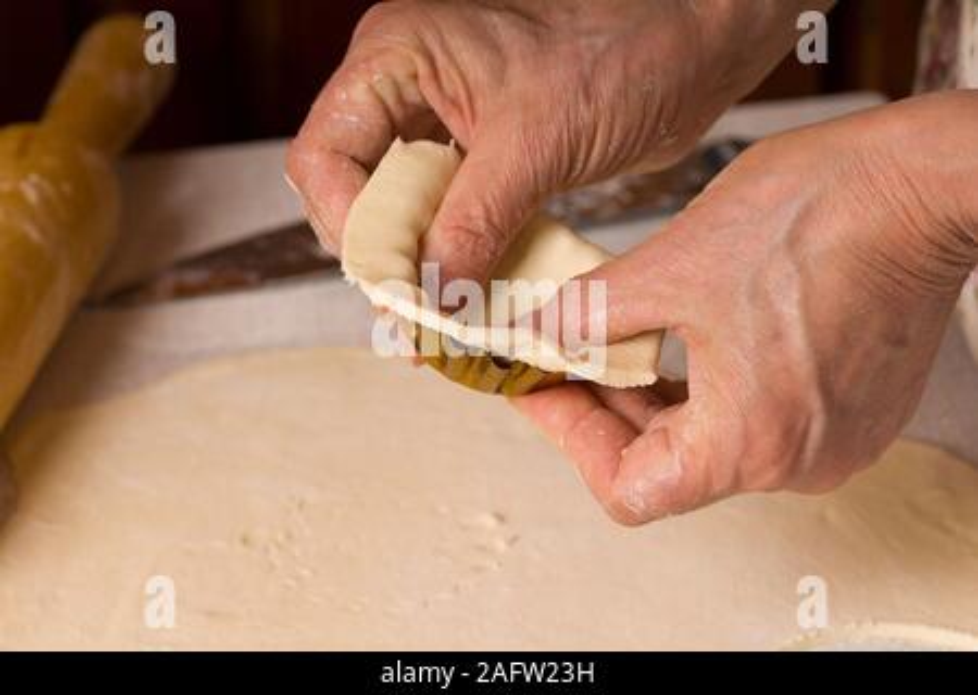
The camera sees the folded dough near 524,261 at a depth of 72 centimeters.
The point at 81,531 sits 78 centimeters from the camera.
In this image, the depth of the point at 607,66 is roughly 74 centimeters.
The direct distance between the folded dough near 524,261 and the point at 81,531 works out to 18 centimeters.
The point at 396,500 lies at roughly 79 centimeters from the camera.
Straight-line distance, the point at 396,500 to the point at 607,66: 16 centimeters.
